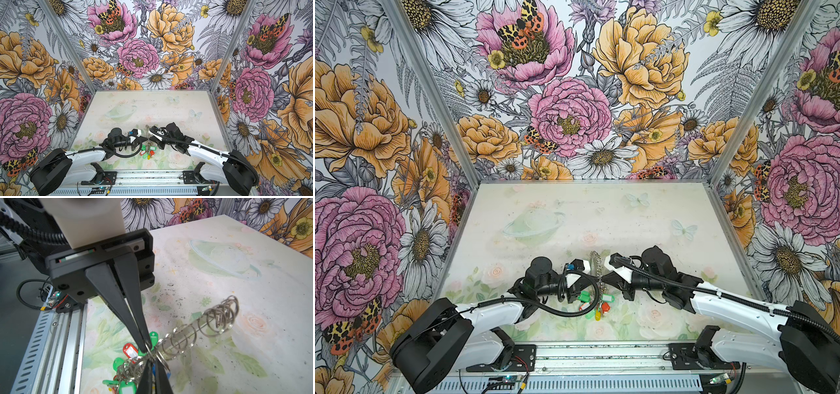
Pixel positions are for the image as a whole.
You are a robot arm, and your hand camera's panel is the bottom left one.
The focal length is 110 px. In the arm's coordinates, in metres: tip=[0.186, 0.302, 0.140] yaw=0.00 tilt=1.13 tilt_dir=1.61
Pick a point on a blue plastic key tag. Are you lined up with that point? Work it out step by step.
Blue plastic key tag: at (153, 368)
Going straight down, the gripper lands at: (158, 379)
Offset right in the picture ≈ 0.003 m
Offset up in the picture ≈ -0.006 m, ignoring height (the point only appears above the landing spot because of the viewpoint)
Picture right, in the arm's axes = (cos(yaw), sin(yaw)) = (cos(0.00), sin(0.00)) = (1.000, 0.000)
Picture up, in the arm's axes = (-sin(yaw), cos(yaw)) = (0.000, 1.000)
Move = offset right · picture right + offset up · picture up = 0.003 · (1.000, 0.000) + (-0.006) · (0.000, 1.000) = (0.003, -0.006) m
New position = tip + move = (0.186, 0.302) + (0.003, -0.006) = (0.189, 0.296) m
Length of the move = √(0.003² + (-0.006)²) = 0.007 m
Lined up (within 0.02 m)? 0.007 < 0.02, so yes
